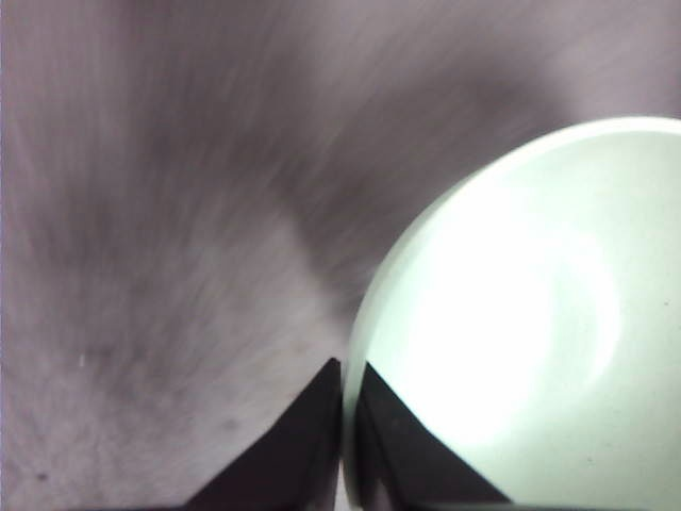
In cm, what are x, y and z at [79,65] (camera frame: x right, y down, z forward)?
(-10.8, -7.7, 19.5)

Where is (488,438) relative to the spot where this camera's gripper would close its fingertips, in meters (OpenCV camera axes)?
(0.043, 0.027, 0.028)

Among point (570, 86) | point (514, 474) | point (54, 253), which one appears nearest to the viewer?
point (514, 474)

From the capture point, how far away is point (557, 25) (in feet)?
0.742

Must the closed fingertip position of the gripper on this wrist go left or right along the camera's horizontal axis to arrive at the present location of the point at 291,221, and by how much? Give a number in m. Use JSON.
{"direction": "left", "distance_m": 0.026}

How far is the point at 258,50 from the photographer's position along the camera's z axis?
206mm

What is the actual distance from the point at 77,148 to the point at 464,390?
6.86 inches

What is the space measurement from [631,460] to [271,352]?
136 millimetres

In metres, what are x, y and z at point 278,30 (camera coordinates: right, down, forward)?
(-0.030, -0.096, 0.207)

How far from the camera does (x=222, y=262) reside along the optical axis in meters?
0.205

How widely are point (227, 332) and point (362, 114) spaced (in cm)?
11.1

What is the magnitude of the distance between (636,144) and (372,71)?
12.5 cm

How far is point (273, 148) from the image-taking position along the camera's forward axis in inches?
8.18

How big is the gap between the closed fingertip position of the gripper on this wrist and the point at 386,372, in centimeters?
1.7

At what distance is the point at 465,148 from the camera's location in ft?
0.725

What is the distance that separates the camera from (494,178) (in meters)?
0.098

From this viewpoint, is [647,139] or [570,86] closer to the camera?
[647,139]

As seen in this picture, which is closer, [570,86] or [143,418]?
[143,418]

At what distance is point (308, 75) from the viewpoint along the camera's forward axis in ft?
0.686

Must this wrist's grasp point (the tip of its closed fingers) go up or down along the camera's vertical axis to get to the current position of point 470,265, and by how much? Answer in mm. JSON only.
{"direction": "up", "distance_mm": 27}

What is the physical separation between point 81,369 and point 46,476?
0.045 metres

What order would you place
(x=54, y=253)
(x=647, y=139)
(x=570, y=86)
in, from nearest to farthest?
1. (x=647, y=139)
2. (x=54, y=253)
3. (x=570, y=86)

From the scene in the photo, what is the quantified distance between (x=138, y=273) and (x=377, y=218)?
0.103 m

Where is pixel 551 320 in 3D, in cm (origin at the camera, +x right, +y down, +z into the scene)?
(6.7, 2.1, 15.9)

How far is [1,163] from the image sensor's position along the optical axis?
19.1 cm

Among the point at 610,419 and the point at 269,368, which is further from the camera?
the point at 269,368

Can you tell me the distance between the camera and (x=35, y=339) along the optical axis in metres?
0.194
